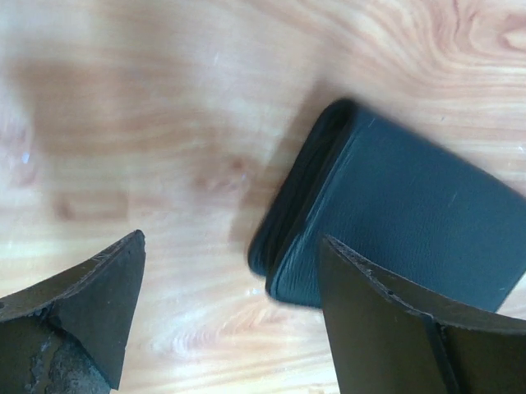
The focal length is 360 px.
> Sideways adjustment for the leather located at (380, 190)?
a. left: 81 millimeters
b. right: 81 millimeters
b. right: 81 millimeters
> What distance along the pointing axis separates the jaws from the leather located at (380, 190)?
a. 198 millimeters
b. 418 millimeters
c. 94 millimeters
d. 45 millimeters
d. 45 millimeters
